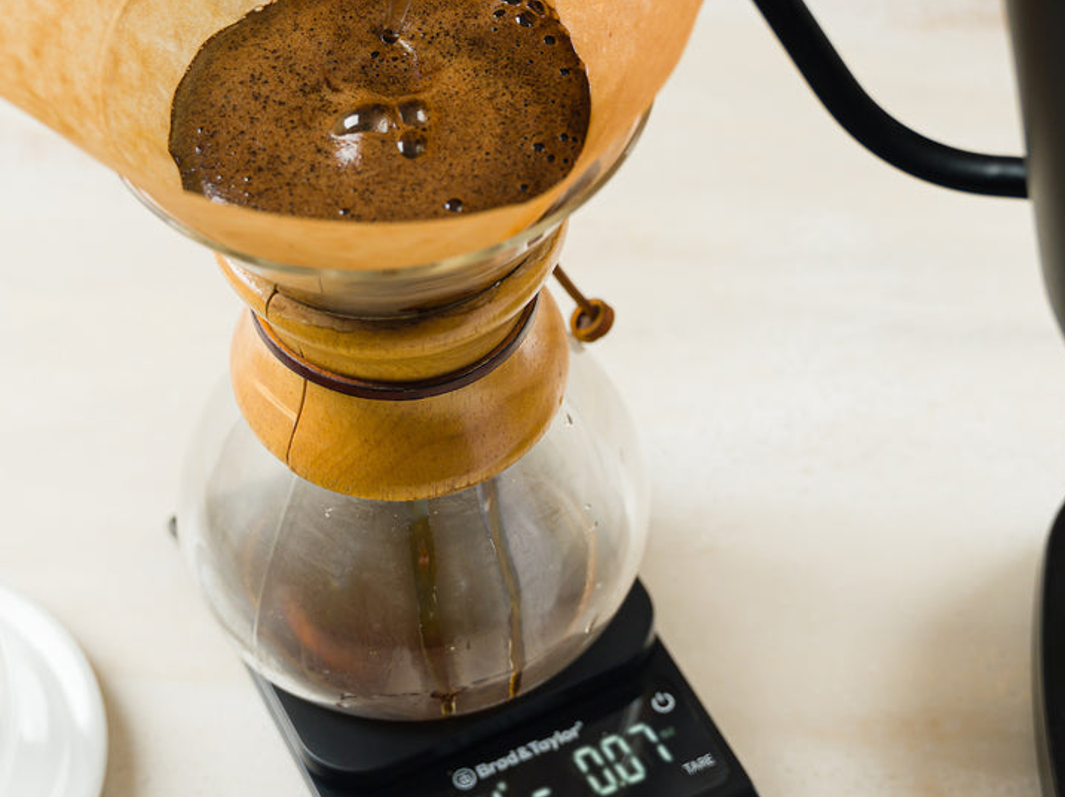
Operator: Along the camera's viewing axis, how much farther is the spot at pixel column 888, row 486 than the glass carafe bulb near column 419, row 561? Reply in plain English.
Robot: Relative to the glass carafe bulb near column 419, row 561, the spot at pixel column 888, row 486 is further back by 4.2 inches.
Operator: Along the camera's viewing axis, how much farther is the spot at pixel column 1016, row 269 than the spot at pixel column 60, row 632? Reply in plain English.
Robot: Relative to the spot at pixel column 60, row 632, the spot at pixel column 1016, row 269 is further back by 5.2 inches.
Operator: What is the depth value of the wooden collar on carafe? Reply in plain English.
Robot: Relative to the camera, the wooden collar on carafe sits at a depth of 23.4 inches.
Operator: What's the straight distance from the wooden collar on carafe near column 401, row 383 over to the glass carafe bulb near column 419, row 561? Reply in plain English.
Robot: The wooden collar on carafe near column 401, row 383 and the glass carafe bulb near column 419, row 561 sit about 2.8 inches from each other.
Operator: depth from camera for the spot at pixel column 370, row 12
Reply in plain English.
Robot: The picture puts the spot at pixel column 370, row 12 at a depth of 24.1 inches.
